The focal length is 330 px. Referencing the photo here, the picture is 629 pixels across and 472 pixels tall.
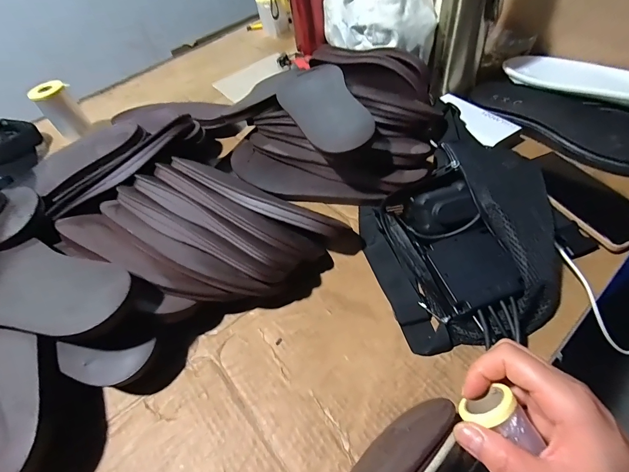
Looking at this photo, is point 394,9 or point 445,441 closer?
point 445,441

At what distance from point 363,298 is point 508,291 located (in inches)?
5.79

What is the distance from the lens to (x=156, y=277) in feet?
1.169

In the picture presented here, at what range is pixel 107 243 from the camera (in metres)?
0.398

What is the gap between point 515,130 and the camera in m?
0.484

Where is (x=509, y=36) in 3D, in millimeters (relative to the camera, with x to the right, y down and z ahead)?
(372, -376, 627)

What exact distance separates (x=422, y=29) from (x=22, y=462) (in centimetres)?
70.4

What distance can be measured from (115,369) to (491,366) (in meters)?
0.330

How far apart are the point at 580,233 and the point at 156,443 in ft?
1.699

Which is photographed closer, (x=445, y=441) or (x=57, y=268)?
(x=445, y=441)

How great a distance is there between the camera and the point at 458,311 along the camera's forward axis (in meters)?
0.322

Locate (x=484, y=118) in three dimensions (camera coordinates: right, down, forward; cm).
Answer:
(26.9, -18.3, 51.7)

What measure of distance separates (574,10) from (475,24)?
0.176 m

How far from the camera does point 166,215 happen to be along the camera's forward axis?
40.9 cm

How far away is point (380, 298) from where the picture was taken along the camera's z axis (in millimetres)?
375

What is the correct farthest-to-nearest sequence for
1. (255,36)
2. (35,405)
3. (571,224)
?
(255,36) → (571,224) → (35,405)

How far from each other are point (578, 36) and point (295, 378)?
2.298 ft

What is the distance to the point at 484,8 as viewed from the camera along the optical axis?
19.46 inches

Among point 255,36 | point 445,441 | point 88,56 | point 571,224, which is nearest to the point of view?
point 445,441

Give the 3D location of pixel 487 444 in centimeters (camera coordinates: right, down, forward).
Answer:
(10.5, 12.6, 19.3)

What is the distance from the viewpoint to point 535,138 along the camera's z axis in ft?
1.656

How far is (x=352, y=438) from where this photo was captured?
296 millimetres

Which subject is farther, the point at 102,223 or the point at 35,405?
the point at 102,223
